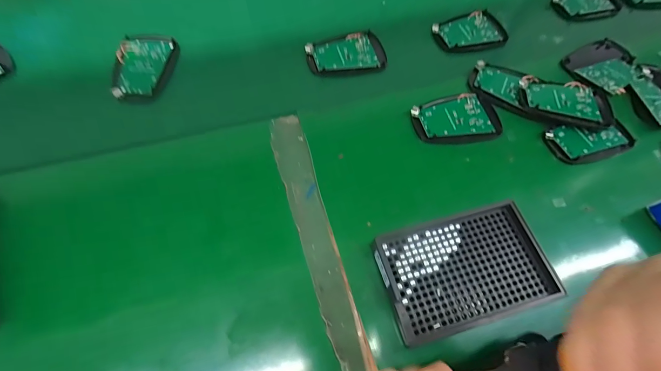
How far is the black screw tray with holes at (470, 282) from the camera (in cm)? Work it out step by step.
Edges: (390, 300), (542, 249)
Actual span ≈ 13.9 cm
Apparent span = √((542 - 390)² + (300 - 249)²) = 160 px
Focal length ≈ 330 px
Distance = focal length × actual span / apparent span = 330 × 13.9 / 160 = 28.7 cm
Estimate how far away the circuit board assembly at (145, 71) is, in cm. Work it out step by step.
Edges: (113, 68), (174, 68)
Actual span ≈ 7.1 cm
Apparent span = 174 - 113 = 61 px
Distance = focal length × actual span / apparent span = 330 × 7.1 / 61 = 38.4 cm
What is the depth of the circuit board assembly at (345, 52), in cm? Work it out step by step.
Edges: (306, 59), (383, 49)
Actual span ≈ 9.8 cm
Apparent span = √((383 - 306)² + (59 - 49)²) = 78 px
Distance = focal length × actual span / apparent span = 330 × 9.8 / 78 = 41.5 cm
